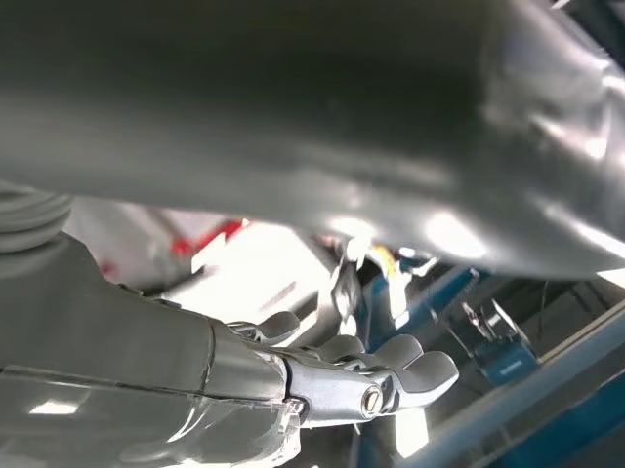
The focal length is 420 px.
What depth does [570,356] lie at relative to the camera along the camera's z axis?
2.101 metres

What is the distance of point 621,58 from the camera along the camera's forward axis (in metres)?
4.791

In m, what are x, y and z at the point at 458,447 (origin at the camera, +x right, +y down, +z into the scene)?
(0.830, 1.212, 2.298)

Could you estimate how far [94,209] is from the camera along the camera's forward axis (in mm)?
1384

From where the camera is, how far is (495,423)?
7.340 feet

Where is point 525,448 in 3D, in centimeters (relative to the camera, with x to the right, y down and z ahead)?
(110.4, 111.6, 206.3)

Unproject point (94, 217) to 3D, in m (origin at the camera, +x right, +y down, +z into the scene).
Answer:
(-0.671, -0.050, 1.357)

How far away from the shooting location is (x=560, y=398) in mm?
2145

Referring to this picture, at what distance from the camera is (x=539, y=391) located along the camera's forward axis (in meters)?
2.160

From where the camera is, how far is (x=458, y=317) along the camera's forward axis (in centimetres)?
228.3

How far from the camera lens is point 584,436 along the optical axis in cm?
198.8

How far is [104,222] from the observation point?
1.370 m
